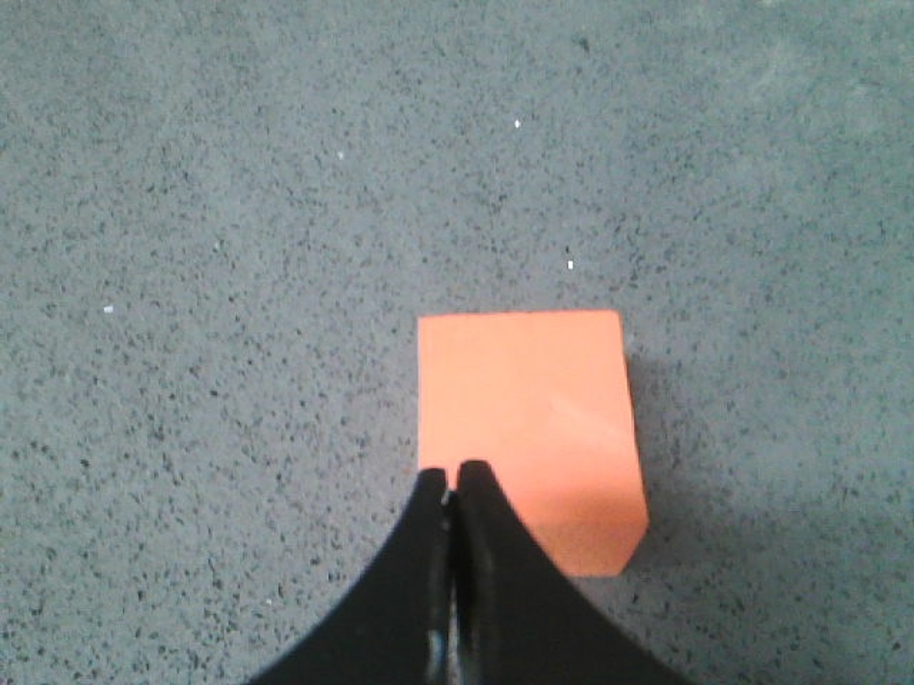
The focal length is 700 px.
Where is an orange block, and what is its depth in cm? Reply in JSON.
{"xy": [521, 388], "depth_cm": 19.6}
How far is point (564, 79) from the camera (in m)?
0.354
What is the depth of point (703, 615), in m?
0.219
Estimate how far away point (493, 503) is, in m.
0.098
